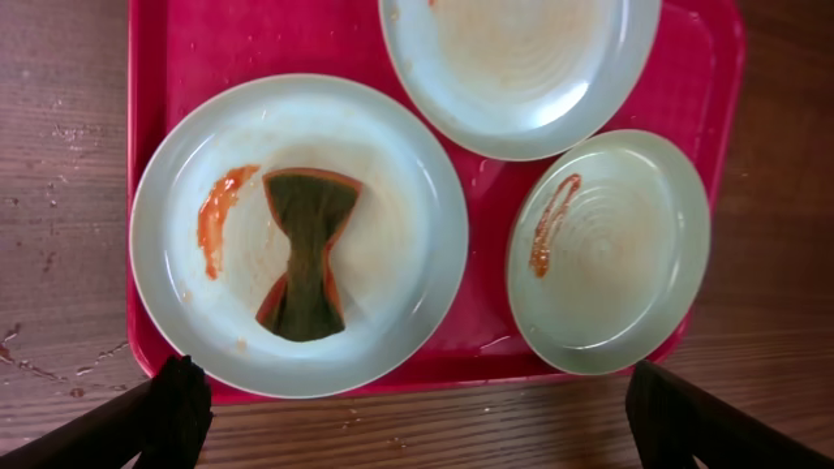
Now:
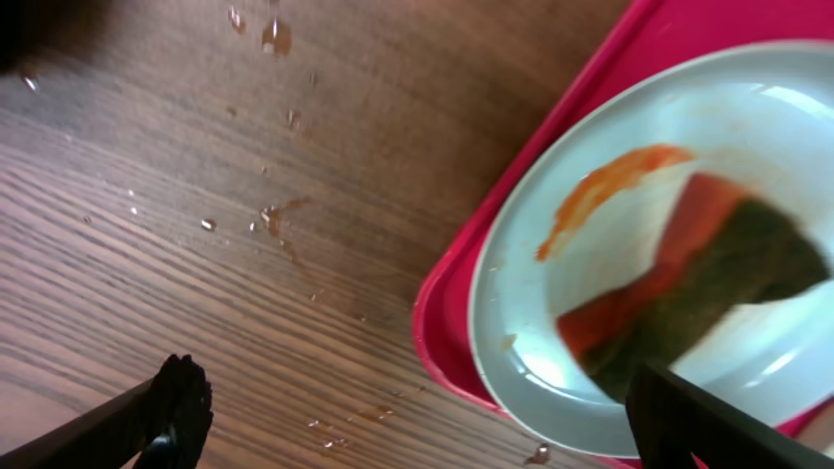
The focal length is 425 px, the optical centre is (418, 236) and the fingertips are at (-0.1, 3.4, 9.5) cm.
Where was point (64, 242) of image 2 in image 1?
out of view
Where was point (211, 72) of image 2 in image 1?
out of view
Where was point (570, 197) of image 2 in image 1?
[199, 229]
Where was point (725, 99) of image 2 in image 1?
[248, 127]
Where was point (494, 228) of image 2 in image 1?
[165, 273]
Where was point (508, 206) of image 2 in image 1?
[163, 254]
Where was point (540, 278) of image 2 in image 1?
[223, 289]
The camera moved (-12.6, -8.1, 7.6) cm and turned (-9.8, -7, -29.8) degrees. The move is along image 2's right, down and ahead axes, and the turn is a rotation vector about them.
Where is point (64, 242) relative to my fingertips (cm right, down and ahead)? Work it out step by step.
In image 1: out of view, so can't triangulate
Depth by eye ≈ 17.0 cm
Right of the camera ≈ -14.4 cm
Down from the camera ≈ 0.3 cm
From the fingertips = (right, down, depth) - fingertips = (-14.4, 0.3, 17.0) - (-0.1, 3.4, 9.5) = (-14.3, -3.1, 7.5) cm
Is that point where the fingertips would close? no
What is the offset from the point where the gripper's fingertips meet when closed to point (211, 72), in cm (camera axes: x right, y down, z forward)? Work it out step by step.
In image 1: out of view, so can't triangulate
Depth by eye ≈ 14.5 cm
Right of the camera = (x - centre x) * depth / focal length = (211 - 418) * 14.5 / 425 = -7.1 cm
Down from the camera = (y - centre y) * depth / focal length = (72 - 236) * 14.5 / 425 = -5.6 cm
From the fingertips = (right, down, depth) - fingertips = (-7.1, -5.6, 14.5) - (-0.1, 3.4, 9.5) = (-7.0, -9.0, 5.0) cm
Is that point where the fingertips would close? no
